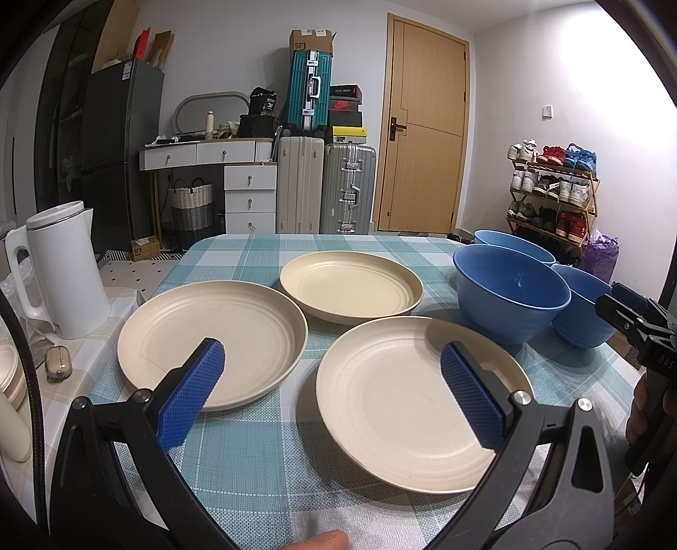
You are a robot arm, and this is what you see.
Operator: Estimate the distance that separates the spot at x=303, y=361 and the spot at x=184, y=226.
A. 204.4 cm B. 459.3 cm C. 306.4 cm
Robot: A
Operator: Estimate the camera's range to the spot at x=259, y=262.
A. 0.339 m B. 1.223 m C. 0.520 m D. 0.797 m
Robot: C
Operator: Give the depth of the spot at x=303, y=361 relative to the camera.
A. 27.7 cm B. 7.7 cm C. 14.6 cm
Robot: A
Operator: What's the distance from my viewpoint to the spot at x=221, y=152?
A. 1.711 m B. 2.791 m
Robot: A
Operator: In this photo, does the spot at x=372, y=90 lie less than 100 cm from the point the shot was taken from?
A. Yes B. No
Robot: B
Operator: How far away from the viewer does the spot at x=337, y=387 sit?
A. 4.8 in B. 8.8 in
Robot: B
